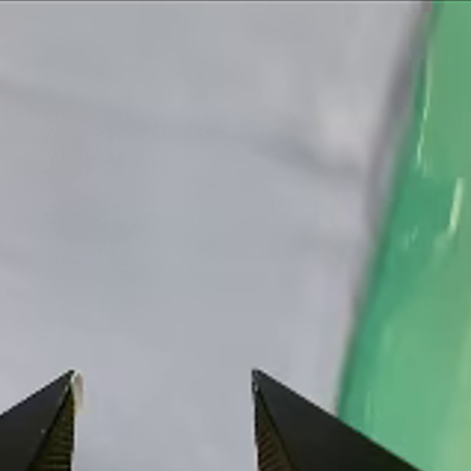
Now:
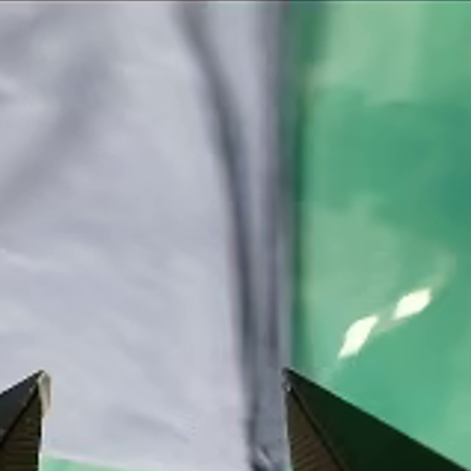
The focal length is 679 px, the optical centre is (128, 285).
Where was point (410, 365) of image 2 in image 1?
out of view
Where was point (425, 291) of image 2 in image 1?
out of view
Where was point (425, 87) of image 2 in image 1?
out of view
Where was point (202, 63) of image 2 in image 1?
out of view
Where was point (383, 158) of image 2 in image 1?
out of view
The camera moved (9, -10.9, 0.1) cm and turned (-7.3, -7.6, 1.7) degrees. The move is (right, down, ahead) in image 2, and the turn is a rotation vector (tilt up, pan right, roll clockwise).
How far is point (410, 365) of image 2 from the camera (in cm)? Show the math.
Match in image 1: out of view, so can't triangulate
Depth: about 24.7 cm
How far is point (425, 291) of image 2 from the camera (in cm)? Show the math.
Match in image 1: out of view, so can't triangulate
Depth: about 23.2 cm
